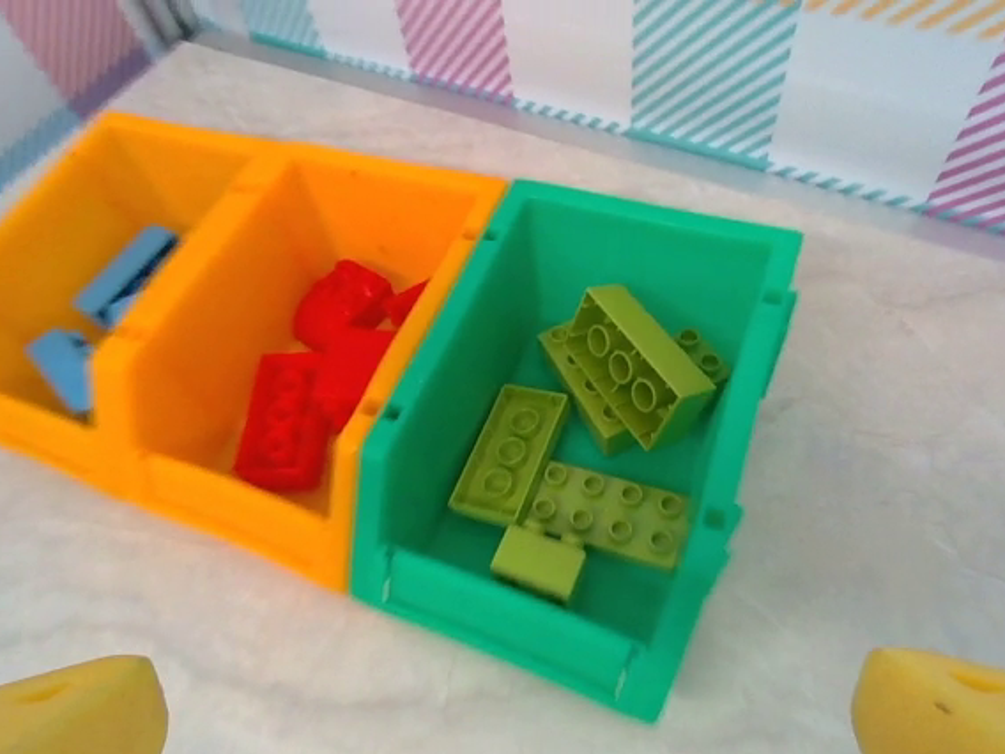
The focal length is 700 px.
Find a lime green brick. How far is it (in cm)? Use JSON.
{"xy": [494, 491], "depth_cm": 29.6}
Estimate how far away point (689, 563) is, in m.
0.205
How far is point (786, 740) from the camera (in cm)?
24.5
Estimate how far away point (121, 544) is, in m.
0.327
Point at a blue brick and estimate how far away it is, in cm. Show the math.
Pixel: (128, 273)
Opposite edges: (89, 316), (161, 226)
Size in pixels = √((161 - 89)² + (316 - 226)²) = 115 px
True size ≈ 6.5 cm
Distance from the camera = focal length · true size / size in pixels = 700 · 6.5 / 115 = 39.6 cm
